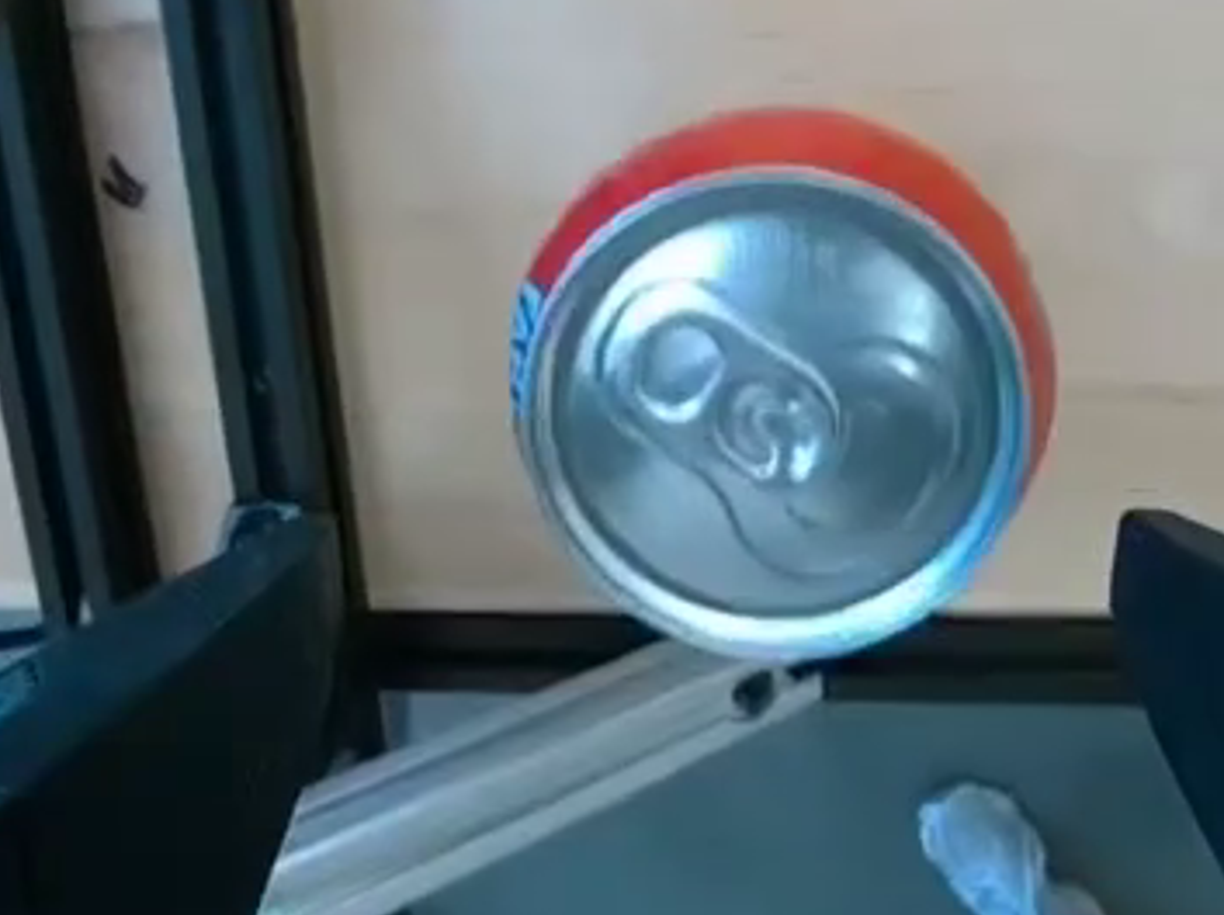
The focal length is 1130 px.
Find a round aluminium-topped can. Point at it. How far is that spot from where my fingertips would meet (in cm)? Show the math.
Where the fingertips would meet: at (733, 572), depth ~ 11.0 cm
Round aluminium-topped can: at (785, 337), depth ~ 12.0 cm
Ahead = object depth - fingertip depth = 12.0 - 11.0 = 1.0 cm
Right of the fingertips ~ 0.7 cm
Down from the fingertips ~ -2.3 cm
Distance = sqrt(ahead**2 + right**2 + down**2) = sqrt(1.0**2 + 0.7**2 + (-2.3)**2) = 2.6 cm
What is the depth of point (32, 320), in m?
0.251
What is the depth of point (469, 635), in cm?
27.2
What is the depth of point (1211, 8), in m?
0.214
